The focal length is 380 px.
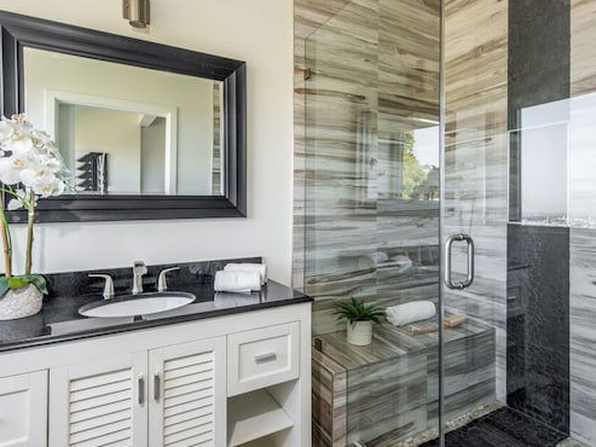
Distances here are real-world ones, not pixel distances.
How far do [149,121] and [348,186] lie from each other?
102cm

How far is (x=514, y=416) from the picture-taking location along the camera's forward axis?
6.61 feet

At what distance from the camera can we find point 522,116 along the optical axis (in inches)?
80.3

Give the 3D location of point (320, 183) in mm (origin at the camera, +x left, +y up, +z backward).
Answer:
(-129, 221, -2043)

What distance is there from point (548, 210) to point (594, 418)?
103cm

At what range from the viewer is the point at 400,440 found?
5.65ft

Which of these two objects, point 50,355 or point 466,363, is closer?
point 50,355

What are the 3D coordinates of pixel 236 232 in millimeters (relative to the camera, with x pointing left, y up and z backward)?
(293, -43, -1850)

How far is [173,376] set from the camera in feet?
4.02

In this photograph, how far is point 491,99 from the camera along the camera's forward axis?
218 centimetres

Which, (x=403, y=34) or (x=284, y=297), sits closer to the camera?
(x=284, y=297)

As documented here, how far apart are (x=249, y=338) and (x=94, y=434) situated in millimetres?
503

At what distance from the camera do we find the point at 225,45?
1.79 meters

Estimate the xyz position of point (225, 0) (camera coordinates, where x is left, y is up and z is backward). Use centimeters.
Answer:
(34, 105, -178)

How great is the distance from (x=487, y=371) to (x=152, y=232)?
196 centimetres

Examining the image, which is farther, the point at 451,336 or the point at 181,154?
the point at 451,336

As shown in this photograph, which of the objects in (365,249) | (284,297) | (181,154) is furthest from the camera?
(365,249)

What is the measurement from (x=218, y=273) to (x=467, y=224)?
1.55 meters

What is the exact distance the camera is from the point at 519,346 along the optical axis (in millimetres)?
2075

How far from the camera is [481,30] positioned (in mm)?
2212

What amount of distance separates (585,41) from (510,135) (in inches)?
21.9

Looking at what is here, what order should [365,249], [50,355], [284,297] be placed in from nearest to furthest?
[50,355] → [284,297] → [365,249]

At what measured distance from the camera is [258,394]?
1728 millimetres
